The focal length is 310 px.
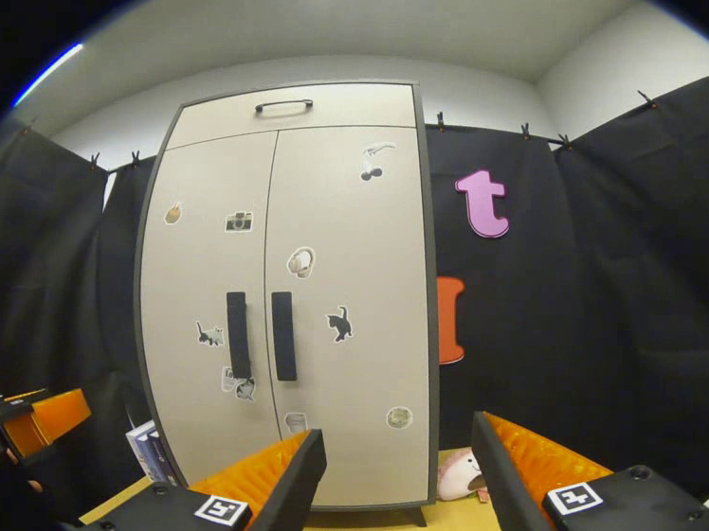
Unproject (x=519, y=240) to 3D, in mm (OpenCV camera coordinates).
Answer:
(599, -117, 997)

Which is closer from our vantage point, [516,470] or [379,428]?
[516,470]

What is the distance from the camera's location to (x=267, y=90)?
56.6 centimetres

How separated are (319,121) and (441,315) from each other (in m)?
0.772

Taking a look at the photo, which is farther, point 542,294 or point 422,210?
point 542,294

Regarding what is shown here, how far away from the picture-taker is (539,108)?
1697mm

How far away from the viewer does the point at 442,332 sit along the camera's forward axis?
0.970 m

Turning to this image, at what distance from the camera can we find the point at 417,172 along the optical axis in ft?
1.674

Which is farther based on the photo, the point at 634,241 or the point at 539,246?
the point at 539,246

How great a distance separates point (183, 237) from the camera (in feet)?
1.642

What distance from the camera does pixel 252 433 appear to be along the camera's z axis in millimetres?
459

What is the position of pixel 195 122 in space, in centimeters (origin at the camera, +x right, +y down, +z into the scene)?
(-36.5, -37.4, 54.8)

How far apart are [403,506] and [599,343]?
902mm

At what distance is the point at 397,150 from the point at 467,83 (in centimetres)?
188.0

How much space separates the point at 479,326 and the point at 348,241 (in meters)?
0.695

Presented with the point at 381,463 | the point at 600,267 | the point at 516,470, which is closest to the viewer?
the point at 516,470

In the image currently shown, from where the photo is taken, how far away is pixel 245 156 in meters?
0.541

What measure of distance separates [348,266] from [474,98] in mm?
1958

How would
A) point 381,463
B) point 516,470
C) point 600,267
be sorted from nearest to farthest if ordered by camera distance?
point 516,470 < point 381,463 < point 600,267

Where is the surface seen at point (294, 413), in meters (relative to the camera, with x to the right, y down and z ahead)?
(-0.111, 0.282, 0.459)

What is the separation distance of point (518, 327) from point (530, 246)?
13.58 inches

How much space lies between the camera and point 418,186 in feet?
1.656

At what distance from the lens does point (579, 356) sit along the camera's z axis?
864 millimetres
